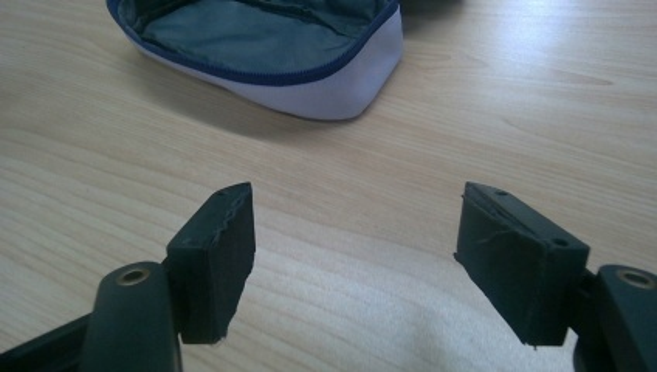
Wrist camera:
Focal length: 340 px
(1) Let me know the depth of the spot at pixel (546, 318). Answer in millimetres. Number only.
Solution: 70
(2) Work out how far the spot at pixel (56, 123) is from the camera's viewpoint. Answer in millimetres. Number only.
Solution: 240
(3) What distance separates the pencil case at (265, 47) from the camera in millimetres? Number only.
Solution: 254
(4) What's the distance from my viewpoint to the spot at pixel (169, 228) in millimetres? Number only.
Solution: 178
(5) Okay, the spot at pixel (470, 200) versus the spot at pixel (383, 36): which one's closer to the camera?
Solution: spot at pixel (470, 200)
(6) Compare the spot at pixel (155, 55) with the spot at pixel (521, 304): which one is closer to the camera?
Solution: spot at pixel (521, 304)
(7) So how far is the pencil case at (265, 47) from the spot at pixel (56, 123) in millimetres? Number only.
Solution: 160
